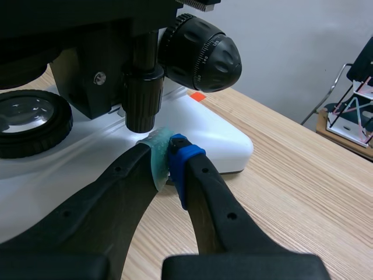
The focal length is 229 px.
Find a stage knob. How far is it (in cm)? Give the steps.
Position in the image: (141, 99)
Edge pixels: (125, 79), (162, 83)
Size in pixels = √((162 − 125)² + (83 − 79)²) = 37 px
Actual size ≈ 2.4 cm
Depth = focal length × actual size ÷ size in pixels = 229 × 2.4 ÷ 37 = 14.9 cm
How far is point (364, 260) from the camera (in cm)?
22.0
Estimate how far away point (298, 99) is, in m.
1.213
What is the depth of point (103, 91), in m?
0.179
